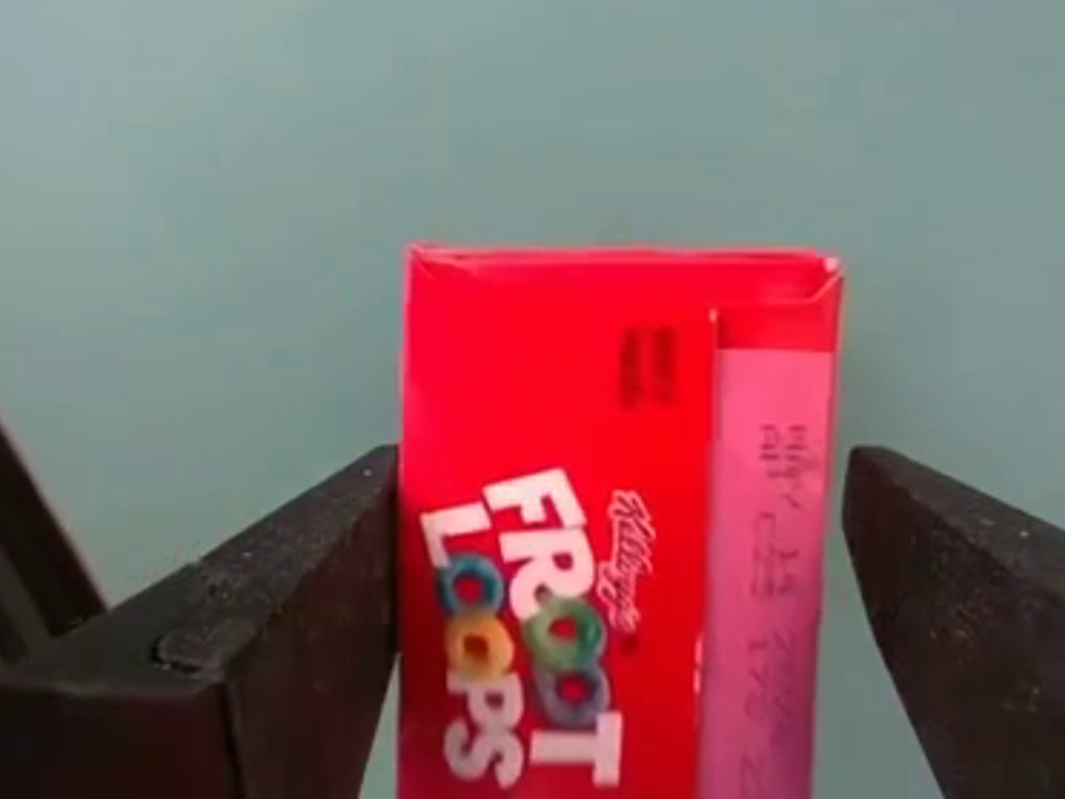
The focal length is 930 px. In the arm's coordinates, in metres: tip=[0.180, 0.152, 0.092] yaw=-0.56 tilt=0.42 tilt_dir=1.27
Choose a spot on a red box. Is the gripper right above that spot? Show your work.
Red box: at (614, 528)
Going straight down, the gripper lands at: (635, 485)
Offset right in the image ~ -0.001 m
Offset up in the image ~ -0.002 m
Image right, in the arm's axes = (cos(yaw), sin(yaw)) = (cos(-0.56), sin(-0.56)) = (0.847, -0.531)
Image up, in the arm's axes = (-sin(yaw), cos(yaw)) = (0.531, 0.847)
Move = offset right * image right + offset up * image up = -0.001 * (0.847, -0.531) + (-0.002) * (0.531, 0.847) = (-0.002, -0.001) m
Target = tip + move = (0.180, 0.152) + (-0.002, -0.001) = (0.178, 0.151) m
Length of the move = sqrt((-0.002)**2 + (-0.001)**2) = 0.002 m
Lined up (within 0.02 m)? 0.002 < 0.02, so yes
